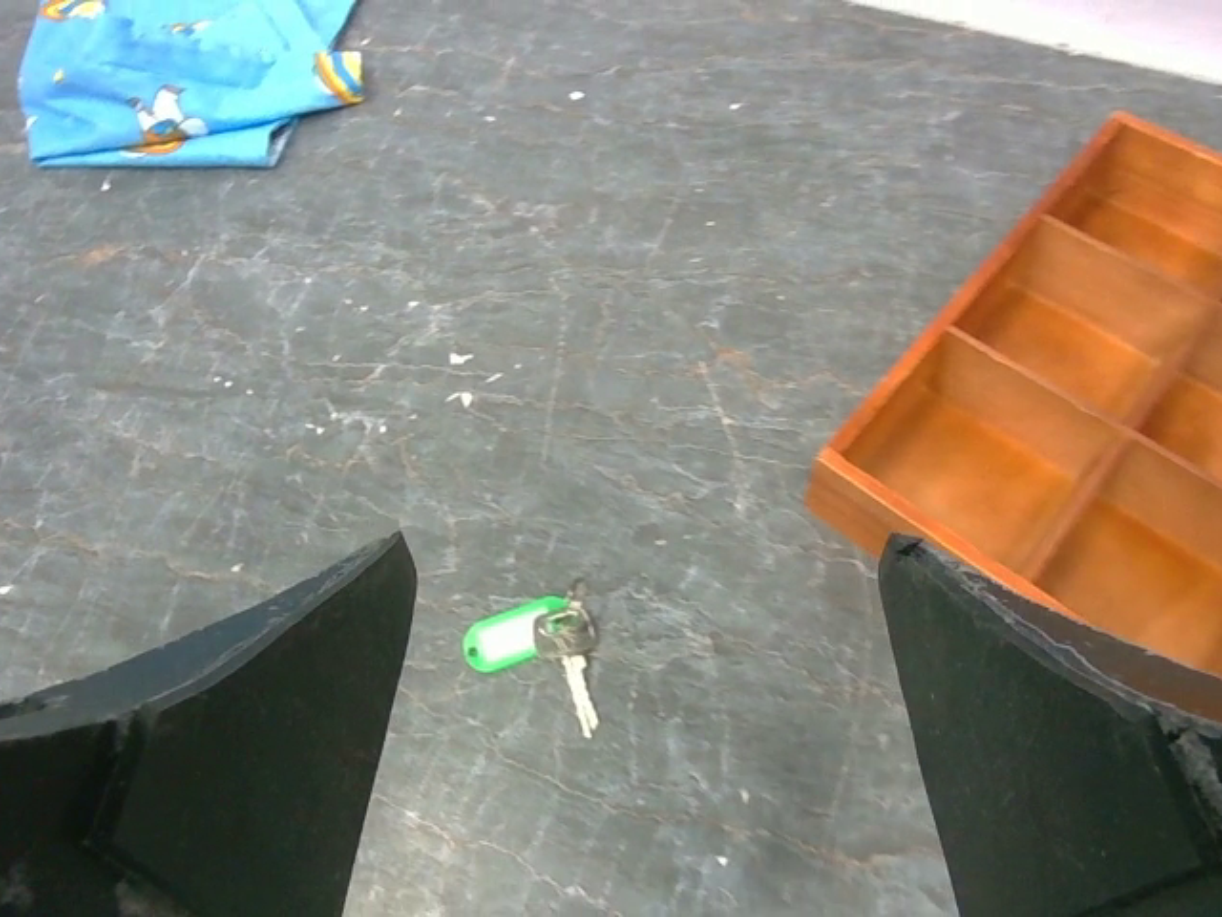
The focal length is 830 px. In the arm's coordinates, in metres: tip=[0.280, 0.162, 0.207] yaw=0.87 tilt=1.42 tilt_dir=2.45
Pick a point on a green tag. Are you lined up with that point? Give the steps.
Green tag: pixel (518, 633)
Spot straight below the gripper: (674, 760)
Gap right in the image ≈ -0.065 m
Gap up in the image ≈ 0.050 m
Image right, in the arm's axes = (cos(yaw), sin(yaw)) = (cos(0.87), sin(0.87)) = (0.645, 0.764)
Image up, in the arm's axes = (-sin(yaw), cos(yaw)) = (-0.764, 0.645)
Move = gap right × image right + gap up × image up = -0.065 × (0.645, 0.764) + 0.050 × (-0.764, 0.645) = (-0.080, -0.017) m
New position = tip + move = (0.280, 0.162) + (-0.080, -0.017) = (0.200, 0.145) m
Length of the move = √((-0.080)² + (-0.017)²) = 0.082 m
Lined up (within 0.02 m)? 0.082 ≥ 0.02, so no
